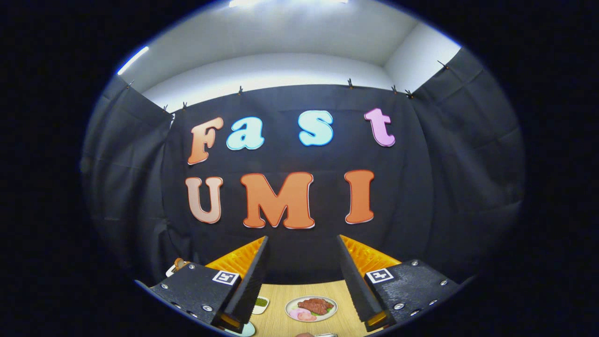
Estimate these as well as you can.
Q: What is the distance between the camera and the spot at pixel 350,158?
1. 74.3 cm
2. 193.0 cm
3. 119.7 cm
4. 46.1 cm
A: 1.
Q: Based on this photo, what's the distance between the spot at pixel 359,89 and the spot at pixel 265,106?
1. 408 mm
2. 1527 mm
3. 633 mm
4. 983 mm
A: 3.
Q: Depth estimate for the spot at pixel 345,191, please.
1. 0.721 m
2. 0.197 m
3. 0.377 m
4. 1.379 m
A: 1.
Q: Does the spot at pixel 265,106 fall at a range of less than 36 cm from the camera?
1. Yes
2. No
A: 2.
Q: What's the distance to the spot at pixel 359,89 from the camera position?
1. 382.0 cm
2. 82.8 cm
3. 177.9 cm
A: 2.
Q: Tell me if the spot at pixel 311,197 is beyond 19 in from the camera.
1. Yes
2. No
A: 1.
